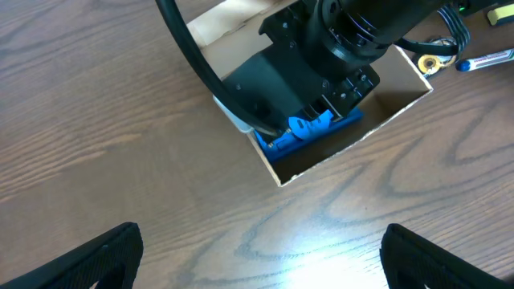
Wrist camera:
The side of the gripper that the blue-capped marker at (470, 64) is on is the right.
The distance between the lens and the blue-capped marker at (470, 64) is 0.35 meters.
